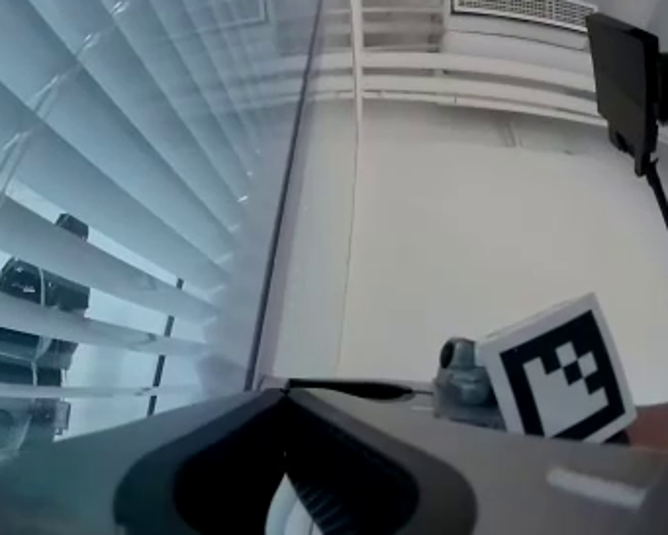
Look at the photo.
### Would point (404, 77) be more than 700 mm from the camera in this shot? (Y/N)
Y

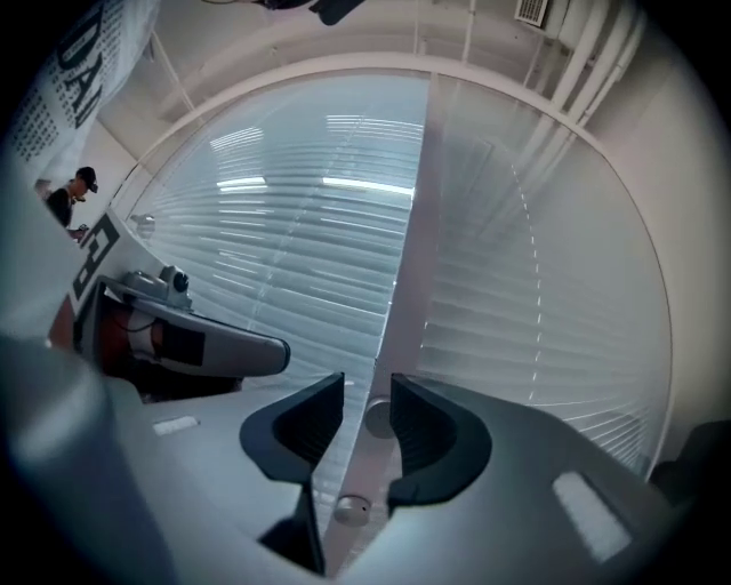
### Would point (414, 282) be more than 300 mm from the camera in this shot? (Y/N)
N

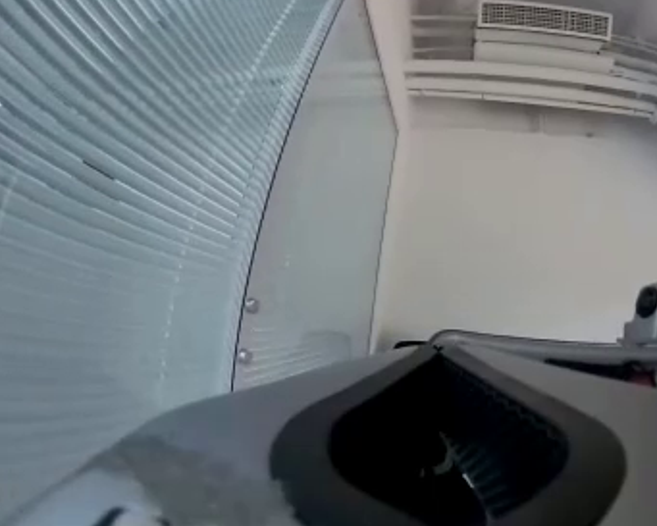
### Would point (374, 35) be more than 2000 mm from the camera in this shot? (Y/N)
N

